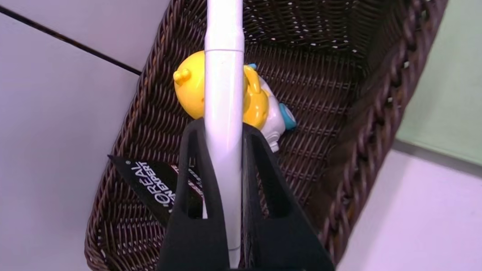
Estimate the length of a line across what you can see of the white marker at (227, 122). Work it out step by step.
Physical size ≈ 1.9 cm
Opposite edges: (204, 122), (242, 122)
Size in pixels = 242 − 204 = 38 px
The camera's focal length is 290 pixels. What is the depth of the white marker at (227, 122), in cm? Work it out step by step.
Depth = focal length × physical size / size in pixels = 290 × 1.9 / 38 = 14.5 cm
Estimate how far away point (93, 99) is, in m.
0.25
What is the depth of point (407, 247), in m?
0.22
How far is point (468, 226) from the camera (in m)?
0.20
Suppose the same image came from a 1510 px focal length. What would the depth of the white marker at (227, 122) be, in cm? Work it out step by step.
Depth = focal length × physical size / size in pixels = 1510 × 1.9 / 38 = 75.5 cm
